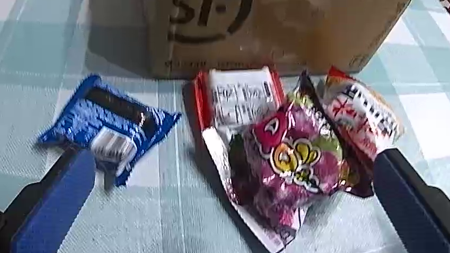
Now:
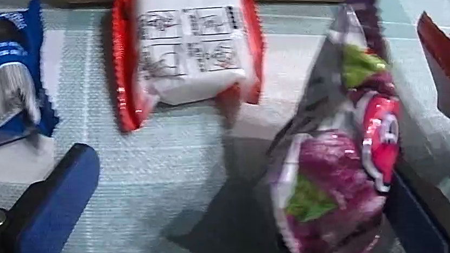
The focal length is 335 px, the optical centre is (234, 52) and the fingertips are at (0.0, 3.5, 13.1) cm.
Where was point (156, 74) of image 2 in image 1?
[225, 122]
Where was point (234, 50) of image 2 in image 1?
[268, 108]
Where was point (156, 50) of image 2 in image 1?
[224, 109]
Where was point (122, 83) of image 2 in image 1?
[203, 127]
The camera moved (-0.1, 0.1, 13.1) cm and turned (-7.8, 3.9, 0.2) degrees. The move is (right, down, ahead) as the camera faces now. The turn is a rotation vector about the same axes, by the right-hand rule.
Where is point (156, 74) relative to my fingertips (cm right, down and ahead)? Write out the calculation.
Match in image 1: (225, 122)
Lens distortion: too large to triangulate
Depth: about 11.4 cm
Right of the camera = (x - centre x) * depth / focal length = (156 - 234) * 11.4 / 335 = -2.7 cm
Down from the camera = (y - centre y) * depth / focal length = (74 - 52) * 11.4 / 335 = 0.7 cm
Offset = (right, down, depth) - fingertips = (-2.7, 0.7, 11.4) - (0.0, 3.5, 13.1) = (-2.7, -2.8, -1.7) cm
If I closed now, would that point be between the fingertips? no
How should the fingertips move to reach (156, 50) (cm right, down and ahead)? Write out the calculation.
Match in image 1: (224, 109)
Lens distortion: too large to triangulate
Depth: about 11.8 cm
Right of the camera = (x - centre x) * depth / focal length = (156 - 234) * 11.8 / 335 = -2.7 cm
Down from the camera = (y - centre y) * depth / focal length = (50 - 52) * 11.8 / 335 = -0.1 cm
Offset = (right, down, depth) - fingertips = (-2.7, -0.1, 11.8) - (0.0, 3.5, 13.1) = (-2.7, -3.6, -1.3) cm
If I closed now, would that point be between the fingertips? no
